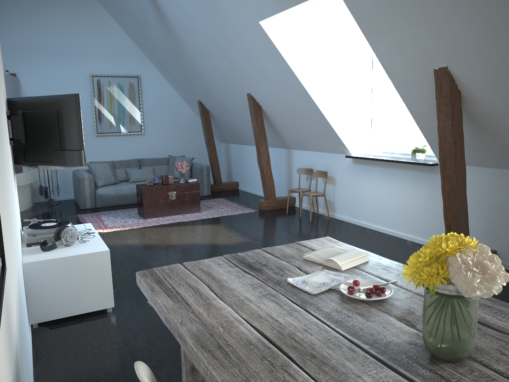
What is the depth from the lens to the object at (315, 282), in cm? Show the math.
Opposite edges: (287, 279), (344, 281)
Physical size across the line of sight ≈ 24.3 cm
Size in pixels = √((344 − 287)² + (281 − 279)²) = 57 px
Focal length ≈ 440 px
Depth = focal length × physical size ÷ size in pixels = 440 × 24.3 ÷ 57 = 187.6 cm
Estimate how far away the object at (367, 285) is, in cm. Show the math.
Opposite edges: (339, 287), (393, 292)
Physical size across the line of sight ≈ 21.2 cm
Size in pixels = √((393 − 339)² + (292 − 287)²) = 54 px
Depth = focal length × physical size ÷ size in pixels = 440 × 21.2 ÷ 54 = 172.7 cm
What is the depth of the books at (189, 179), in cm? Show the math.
Opposite edges: (179, 181), (196, 179)
Physical size across the line of sight ≈ 28.8 cm
Size in pixels = √((196 − 179)² + (181 − 179)²) = 17 px
Depth = focal length × physical size ÷ size in pixels = 440 × 28.8 ÷ 17 = 745.4 cm
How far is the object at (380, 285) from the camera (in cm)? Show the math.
Opposite edges: (358, 288), (397, 281)
Physical size across the line of sight ≈ 15.7 cm
Size in pixels = √((397 − 358)² + (288 − 281)²) = 40 px
Depth = focal length × physical size ÷ size in pixels = 440 × 15.7 ÷ 40 = 172.7 cm
